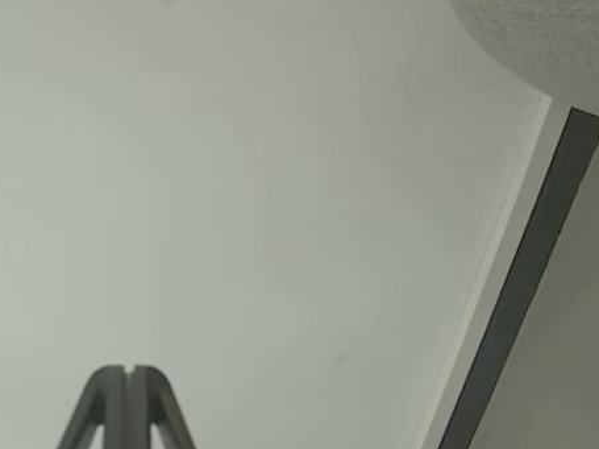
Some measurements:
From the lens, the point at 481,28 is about 38.4 centimetres away.
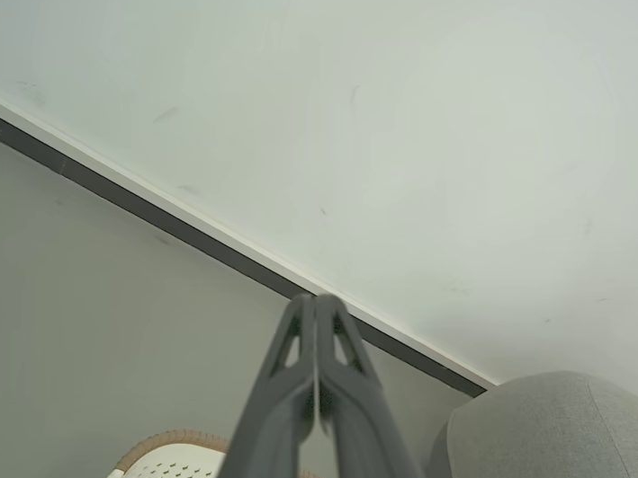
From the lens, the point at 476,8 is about 55.3 centimetres away.
